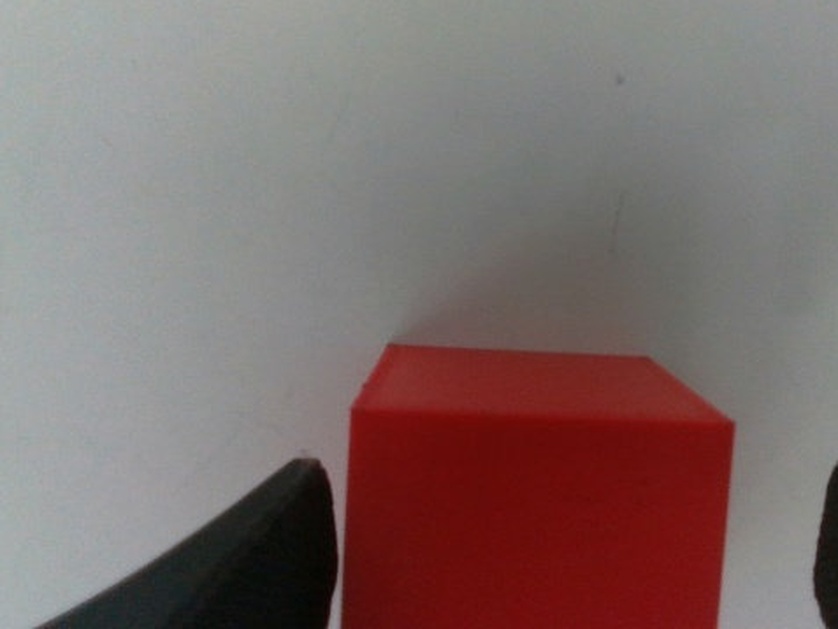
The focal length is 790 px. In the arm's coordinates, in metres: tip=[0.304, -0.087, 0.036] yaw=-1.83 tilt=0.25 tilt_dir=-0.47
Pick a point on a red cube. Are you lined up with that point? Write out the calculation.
Red cube: pixel (538, 489)
Spot straight below the gripper: (578, 523)
Gap right in the image ≈ -0.007 m
Gap up in the image ≈ 0.012 m
Image right, in the arm's axes = (cos(yaw), sin(yaw)) = (cos(-1.83), sin(-1.83)) = (-0.256, -0.967)
Image up, in the arm's axes = (-sin(yaw), cos(yaw)) = (0.967, -0.256)
Move = gap right × image right + gap up × image up = -0.007 × (-0.256, -0.967) + 0.012 × (0.967, -0.256) = (0.013, 0.004) m
Target = tip + move = (0.304, -0.087) + (0.013, 0.004) = (0.317, -0.083) m
Distance to move = √(0.013² + 0.004²) = 0.014 m
Lined up (within 0.02 m)? 0.014 < 0.02, so yes
